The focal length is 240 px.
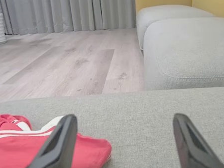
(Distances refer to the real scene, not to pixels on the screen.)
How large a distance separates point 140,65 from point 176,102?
5.128ft

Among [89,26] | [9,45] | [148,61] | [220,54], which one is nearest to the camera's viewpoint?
[220,54]

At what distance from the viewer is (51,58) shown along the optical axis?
2.308 m

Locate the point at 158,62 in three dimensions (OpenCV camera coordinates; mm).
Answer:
(149, -69, 770)

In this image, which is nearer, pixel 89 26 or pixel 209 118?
pixel 209 118

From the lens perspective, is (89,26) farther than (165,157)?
Yes

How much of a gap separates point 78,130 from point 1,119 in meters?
0.100

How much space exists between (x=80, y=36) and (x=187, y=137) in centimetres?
330.2

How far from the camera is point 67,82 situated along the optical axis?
166.1cm

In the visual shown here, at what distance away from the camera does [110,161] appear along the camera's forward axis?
0.852ft

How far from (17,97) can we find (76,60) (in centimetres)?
80.4

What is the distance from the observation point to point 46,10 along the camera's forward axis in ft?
12.428

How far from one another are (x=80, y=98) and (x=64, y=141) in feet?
1.239

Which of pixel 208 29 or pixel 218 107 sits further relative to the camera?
pixel 208 29

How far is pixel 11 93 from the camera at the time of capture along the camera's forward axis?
154.4 cm

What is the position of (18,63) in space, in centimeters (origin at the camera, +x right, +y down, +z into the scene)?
(-83.0, -17.9, 221.5)

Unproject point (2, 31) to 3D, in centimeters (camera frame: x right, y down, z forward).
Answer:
(-139.4, -66.3, 320.4)

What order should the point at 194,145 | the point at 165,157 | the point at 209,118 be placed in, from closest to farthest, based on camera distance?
the point at 194,145 → the point at 165,157 → the point at 209,118

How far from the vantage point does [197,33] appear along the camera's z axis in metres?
0.994

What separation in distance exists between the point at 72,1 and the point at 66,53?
155.2 cm

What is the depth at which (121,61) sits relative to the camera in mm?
2049

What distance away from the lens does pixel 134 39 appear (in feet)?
9.579

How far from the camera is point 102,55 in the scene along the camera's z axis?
2284 mm
